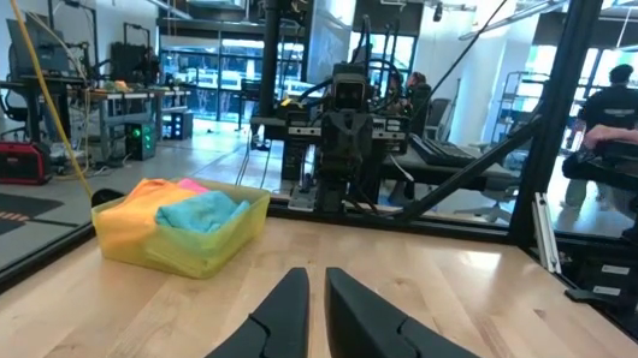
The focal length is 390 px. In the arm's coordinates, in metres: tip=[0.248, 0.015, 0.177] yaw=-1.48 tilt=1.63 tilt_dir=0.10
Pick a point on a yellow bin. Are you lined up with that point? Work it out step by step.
Yellow bin: at (190, 254)
Going straight down, the gripper lands: below the picture
Error right in the picture ≈ -0.114 m
Error up in the picture ≈ 0.358 m
Picture right, in the arm's axes = (cos(yaw), sin(yaw)) = (cos(-1.48), sin(-1.48)) = (0.091, -0.996)
Picture up, in the arm's axes = (-sin(yaw), cos(yaw)) = (0.996, 0.091)
Move = error right · picture right + error up · picture up = -0.114 · (0.091, -0.996) + 0.358 · (0.996, 0.091) = (0.346, 0.146) m
Goal = tip + move = (0.248, 0.015) + (0.346, 0.146) = (0.594, 0.161) m
Length of the move = √(0.346² + 0.146²) = 0.376 m
Lined up (within 0.02 m)? 0.376 ≥ 0.02, so no
